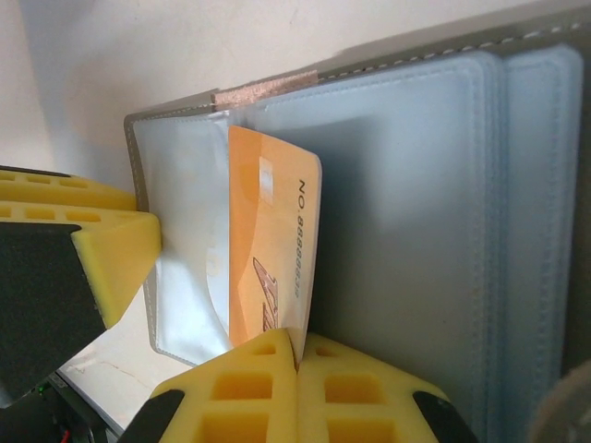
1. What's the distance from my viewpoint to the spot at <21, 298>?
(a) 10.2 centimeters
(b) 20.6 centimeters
(a) 10.2 centimeters
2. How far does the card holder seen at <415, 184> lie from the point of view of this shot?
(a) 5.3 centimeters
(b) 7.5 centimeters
(b) 7.5 centimeters
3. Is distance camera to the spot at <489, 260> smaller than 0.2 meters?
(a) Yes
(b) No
(a) Yes
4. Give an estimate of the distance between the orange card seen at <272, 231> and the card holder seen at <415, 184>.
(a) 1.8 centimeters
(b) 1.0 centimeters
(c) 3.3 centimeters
(c) 3.3 centimeters
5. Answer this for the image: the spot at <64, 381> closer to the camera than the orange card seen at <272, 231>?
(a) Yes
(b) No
(b) No
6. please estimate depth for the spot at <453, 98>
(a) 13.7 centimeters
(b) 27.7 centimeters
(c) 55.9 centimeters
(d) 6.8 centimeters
(d) 6.8 centimeters
